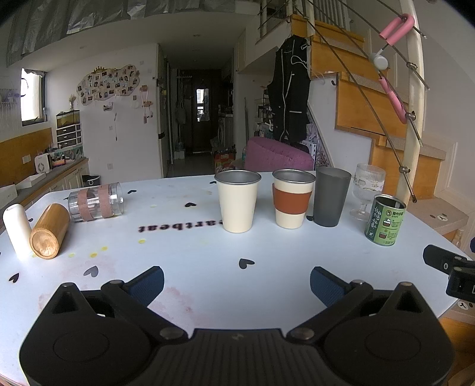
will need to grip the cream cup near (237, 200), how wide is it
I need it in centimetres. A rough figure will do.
Looks like 7 cm.
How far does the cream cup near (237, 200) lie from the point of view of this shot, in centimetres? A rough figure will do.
I'd say 38 cm.
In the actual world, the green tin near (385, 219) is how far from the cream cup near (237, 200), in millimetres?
Best guess: 280 mm.
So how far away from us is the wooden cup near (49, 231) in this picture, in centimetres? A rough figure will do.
About 29 cm.
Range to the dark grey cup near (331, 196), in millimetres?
Approximately 403 mm.
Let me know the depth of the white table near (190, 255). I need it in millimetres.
The camera is 351 mm from the white table near (190, 255).
